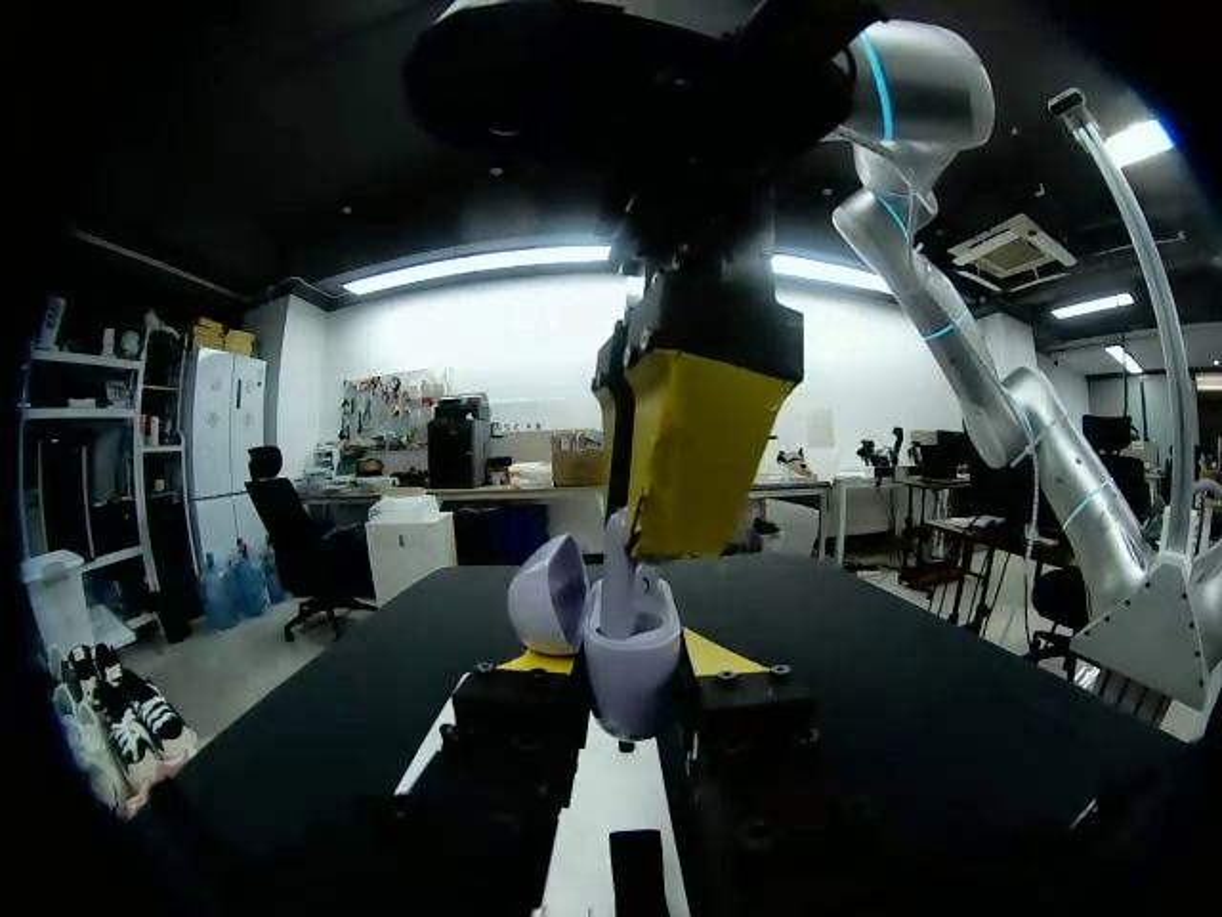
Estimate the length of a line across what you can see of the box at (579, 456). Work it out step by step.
Real size ≈ 33.3 cm
Edge pixels: (579, 432), (579, 486)
Size in pixels = 486 - 432 = 54 px
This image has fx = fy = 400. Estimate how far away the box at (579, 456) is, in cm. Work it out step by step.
Depth = focal length · real size / size in pixels = 400 · 33.3 / 54 = 246.7 cm
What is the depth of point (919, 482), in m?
2.25
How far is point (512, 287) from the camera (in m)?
3.01
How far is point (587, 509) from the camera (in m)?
3.04
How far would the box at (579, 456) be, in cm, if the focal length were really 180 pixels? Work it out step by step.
Depth = focal length · real size / size in pixels = 180 · 33.3 / 54 = 111.0 cm
